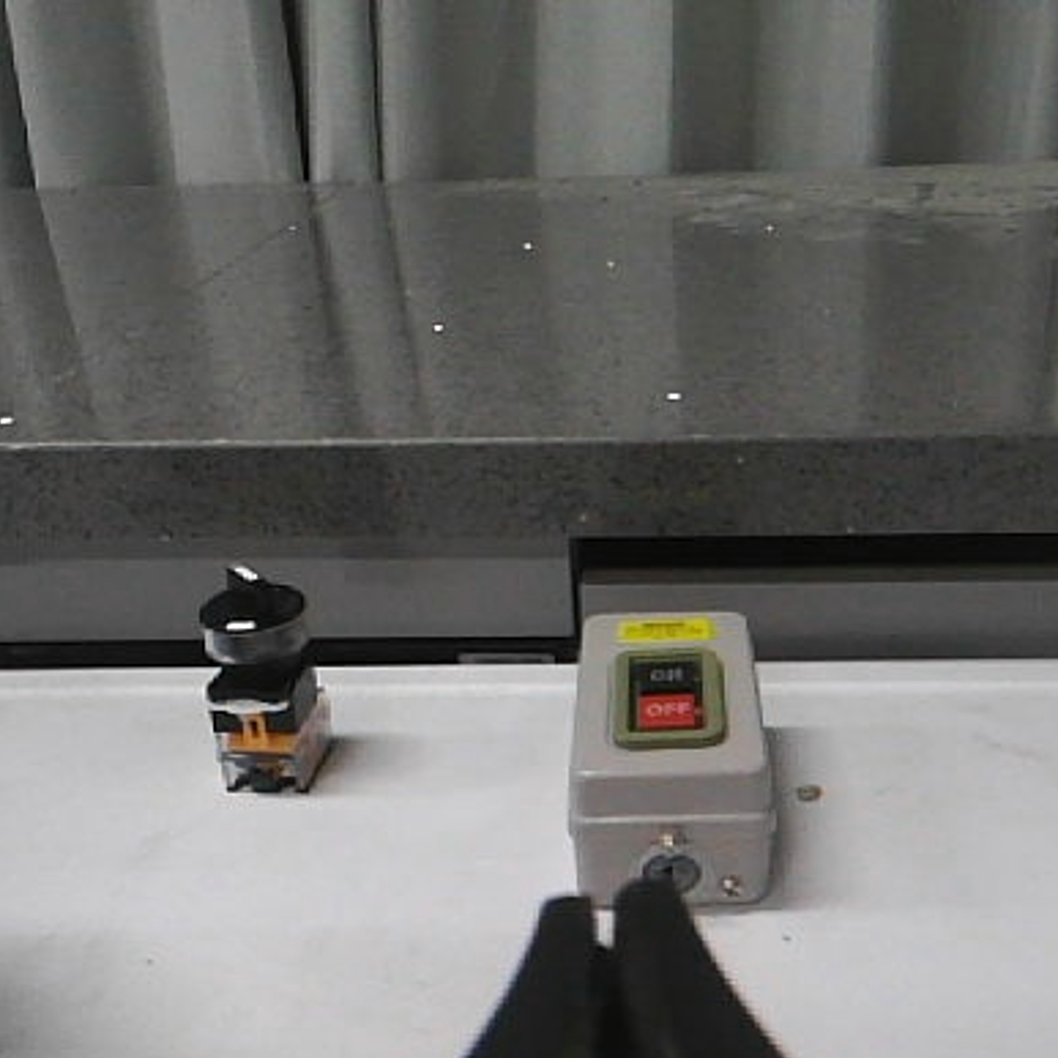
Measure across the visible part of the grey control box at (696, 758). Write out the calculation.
Physical span ~ 5.6 cm
Opposite edges: (572, 758), (769, 758)
Span in the image = 769 - 572 = 197 px
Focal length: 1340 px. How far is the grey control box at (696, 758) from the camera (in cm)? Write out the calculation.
Depth = focal length * physical span / span in the image = 1340 * 5.6 / 197 = 38.1 cm
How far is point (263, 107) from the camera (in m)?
1.030
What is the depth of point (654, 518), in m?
0.497
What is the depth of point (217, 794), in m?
0.461
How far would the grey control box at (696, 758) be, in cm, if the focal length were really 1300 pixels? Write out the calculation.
Depth = focal length * physical span / span in the image = 1300 * 5.6 / 197 = 37.0 cm
